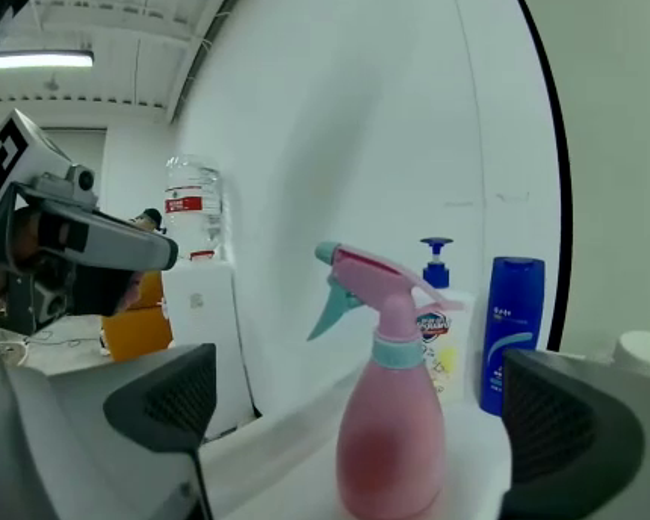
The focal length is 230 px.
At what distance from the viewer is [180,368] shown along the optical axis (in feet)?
0.261

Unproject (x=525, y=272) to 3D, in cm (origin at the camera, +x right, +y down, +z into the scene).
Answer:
(17.7, 1.5, 15.9)

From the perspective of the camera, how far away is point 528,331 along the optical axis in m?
0.159

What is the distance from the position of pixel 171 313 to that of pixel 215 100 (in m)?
1.255

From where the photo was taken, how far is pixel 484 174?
234 millimetres

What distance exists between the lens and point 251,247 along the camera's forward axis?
31.02 inches

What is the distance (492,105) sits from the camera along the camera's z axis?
0.208m

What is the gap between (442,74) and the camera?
0.818 feet

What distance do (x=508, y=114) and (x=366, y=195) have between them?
252 millimetres

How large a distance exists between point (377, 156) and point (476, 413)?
39.7cm

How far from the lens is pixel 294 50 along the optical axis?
532mm

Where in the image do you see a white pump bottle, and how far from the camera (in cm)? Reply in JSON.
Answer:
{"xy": [445, 340], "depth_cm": 21.4}

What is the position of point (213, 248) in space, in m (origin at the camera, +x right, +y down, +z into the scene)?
(-0.492, -0.045, 0.977)

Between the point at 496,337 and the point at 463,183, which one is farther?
the point at 463,183

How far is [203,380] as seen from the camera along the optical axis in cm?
9.5

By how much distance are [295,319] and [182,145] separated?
2.764m

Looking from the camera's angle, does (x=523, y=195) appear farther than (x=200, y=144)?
No

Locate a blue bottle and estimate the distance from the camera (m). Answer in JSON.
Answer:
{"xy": [514, 333], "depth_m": 0.168}

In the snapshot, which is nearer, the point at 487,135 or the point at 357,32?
the point at 487,135
